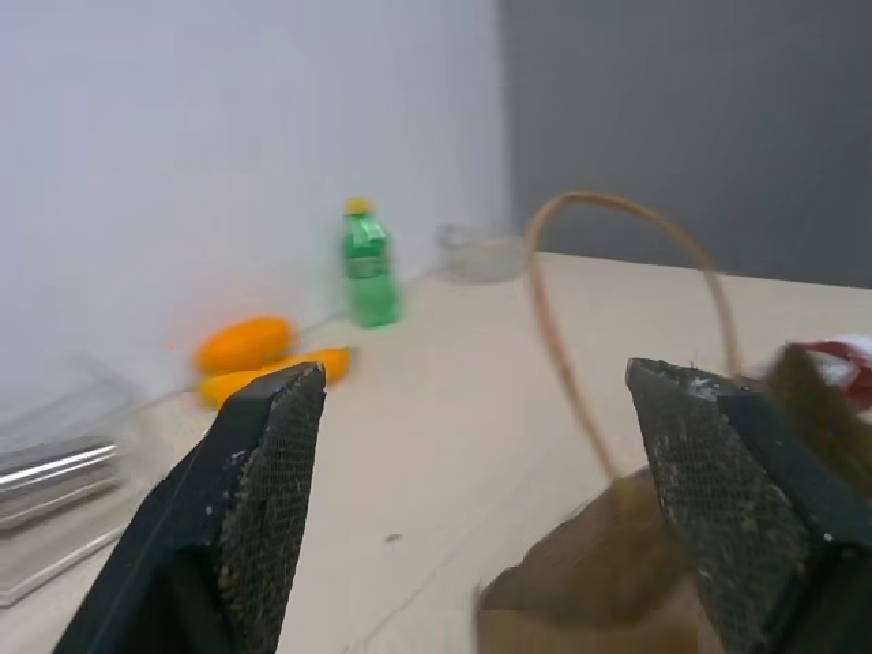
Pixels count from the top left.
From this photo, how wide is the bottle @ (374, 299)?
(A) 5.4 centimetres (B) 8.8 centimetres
A
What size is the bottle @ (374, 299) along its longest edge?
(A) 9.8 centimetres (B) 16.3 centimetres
B
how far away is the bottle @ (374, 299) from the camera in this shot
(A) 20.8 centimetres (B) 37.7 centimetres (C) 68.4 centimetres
C
